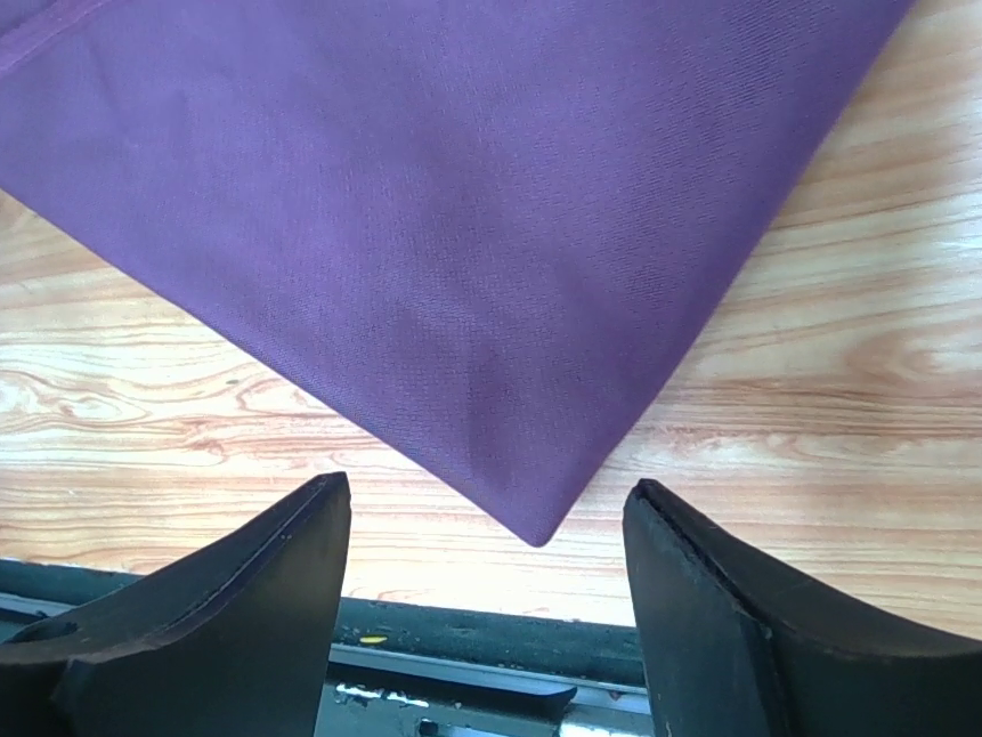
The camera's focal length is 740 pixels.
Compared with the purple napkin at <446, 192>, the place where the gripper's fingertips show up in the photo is lower.
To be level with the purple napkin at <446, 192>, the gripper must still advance 71 mm.
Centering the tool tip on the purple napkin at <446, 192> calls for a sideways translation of 9 mm to the left.
